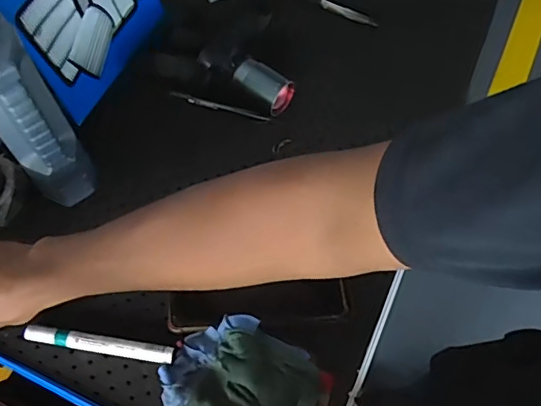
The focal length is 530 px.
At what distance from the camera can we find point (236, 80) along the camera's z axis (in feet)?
2.021

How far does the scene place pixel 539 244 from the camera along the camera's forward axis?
0.244 m

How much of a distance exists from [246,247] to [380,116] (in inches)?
15.13

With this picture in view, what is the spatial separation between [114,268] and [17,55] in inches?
7.86

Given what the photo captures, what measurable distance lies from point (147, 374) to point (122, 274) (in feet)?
0.434

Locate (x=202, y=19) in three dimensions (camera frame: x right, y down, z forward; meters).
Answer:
(-0.088, -0.236, 0.686)

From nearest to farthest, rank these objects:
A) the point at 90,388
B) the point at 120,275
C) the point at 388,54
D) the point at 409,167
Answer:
1. the point at 409,167
2. the point at 120,275
3. the point at 90,388
4. the point at 388,54

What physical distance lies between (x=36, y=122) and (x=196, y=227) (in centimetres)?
20.1

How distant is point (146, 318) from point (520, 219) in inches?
14.47

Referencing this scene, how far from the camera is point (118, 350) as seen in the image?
0.484 meters

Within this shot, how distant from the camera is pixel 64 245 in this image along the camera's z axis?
16.76 inches

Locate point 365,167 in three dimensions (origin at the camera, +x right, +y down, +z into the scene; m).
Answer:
(0.054, -0.020, 0.304)

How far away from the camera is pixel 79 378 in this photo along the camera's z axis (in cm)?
48.3

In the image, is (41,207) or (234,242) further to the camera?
(41,207)

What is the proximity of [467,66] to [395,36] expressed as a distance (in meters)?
0.099

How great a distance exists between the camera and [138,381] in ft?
1.580

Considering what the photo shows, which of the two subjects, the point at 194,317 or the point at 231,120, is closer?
the point at 194,317

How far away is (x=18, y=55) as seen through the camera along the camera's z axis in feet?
1.447

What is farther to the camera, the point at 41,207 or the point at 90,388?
the point at 41,207

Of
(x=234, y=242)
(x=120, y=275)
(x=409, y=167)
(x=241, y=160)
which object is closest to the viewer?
(x=409, y=167)

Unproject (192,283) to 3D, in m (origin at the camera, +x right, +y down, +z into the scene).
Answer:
(-0.059, 0.061, 0.394)

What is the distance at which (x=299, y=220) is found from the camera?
0.332 metres

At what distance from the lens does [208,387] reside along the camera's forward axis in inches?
18.20
